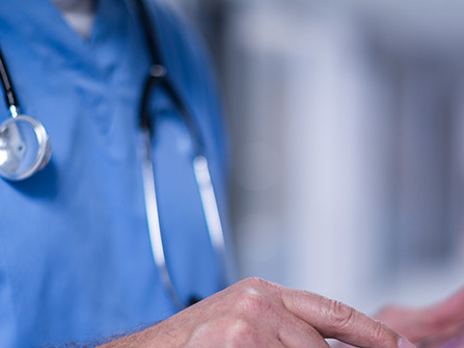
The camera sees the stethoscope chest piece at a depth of 53.0 cm.
